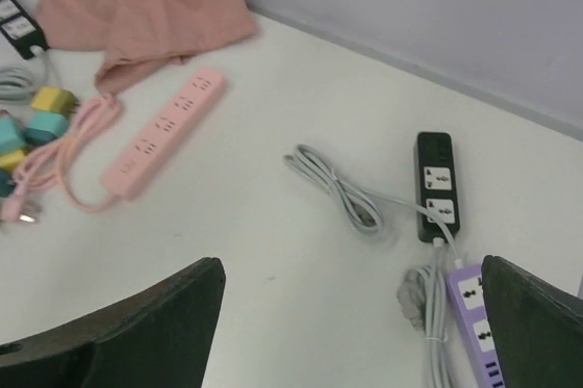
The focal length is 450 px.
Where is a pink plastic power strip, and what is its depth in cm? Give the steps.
Position in the image: (128, 175)
Edge pixels: (113, 193), (217, 71)
Size in the image = √((217 − 113)² + (193 − 71)²) = 160 px
Real size ≈ 23.0 cm
Depth = focal length × real size ÷ size in the image = 450 × 23.0 ÷ 160 = 64.7 cm
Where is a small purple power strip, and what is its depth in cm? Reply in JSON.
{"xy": [465, 279], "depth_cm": 52.7}
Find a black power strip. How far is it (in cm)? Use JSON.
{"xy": [435, 160], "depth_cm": 61.0}
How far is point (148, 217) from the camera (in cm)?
59.4
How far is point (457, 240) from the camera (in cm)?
59.8
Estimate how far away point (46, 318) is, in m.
0.537
